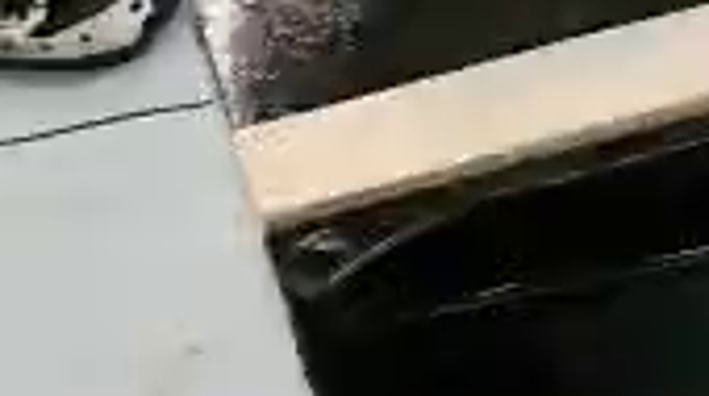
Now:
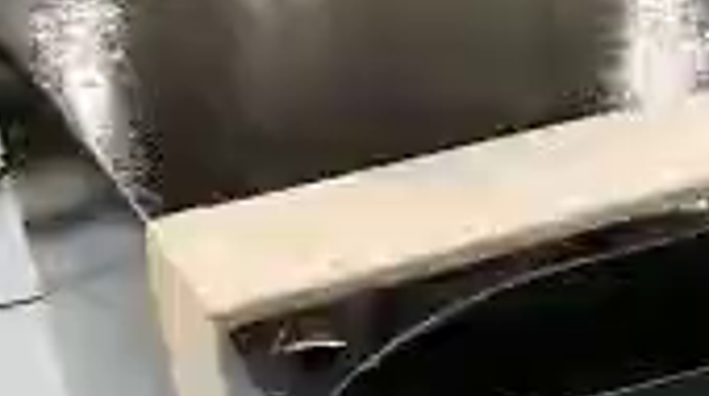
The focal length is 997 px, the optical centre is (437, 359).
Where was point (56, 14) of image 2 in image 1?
out of view
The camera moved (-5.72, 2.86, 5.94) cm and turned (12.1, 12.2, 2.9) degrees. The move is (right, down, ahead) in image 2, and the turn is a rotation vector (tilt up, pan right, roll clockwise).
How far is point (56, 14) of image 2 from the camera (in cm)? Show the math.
Match in image 1: out of view, so can't triangulate
Depth ≈ 38.4 cm
